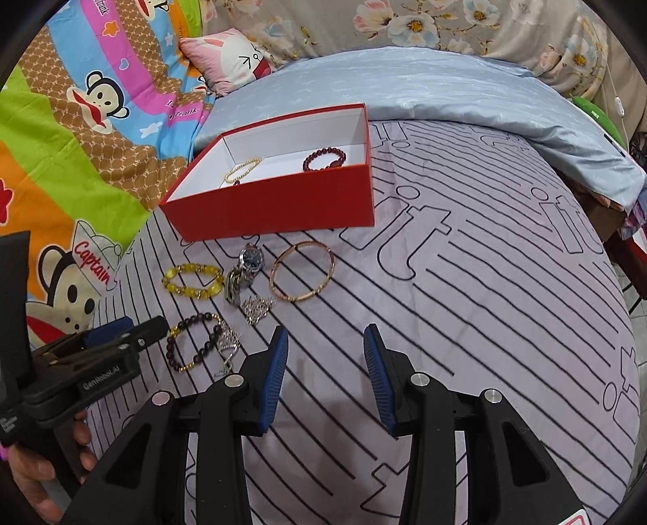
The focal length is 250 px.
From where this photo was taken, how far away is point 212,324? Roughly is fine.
Approx. 8 inches
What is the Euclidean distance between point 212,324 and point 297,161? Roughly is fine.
Approx. 10 inches
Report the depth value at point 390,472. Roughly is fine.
Approx. 4 inches
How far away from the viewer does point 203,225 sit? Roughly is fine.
Approx. 10 inches
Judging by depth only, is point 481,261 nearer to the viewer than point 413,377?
No
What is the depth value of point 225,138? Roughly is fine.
Approx. 13 inches
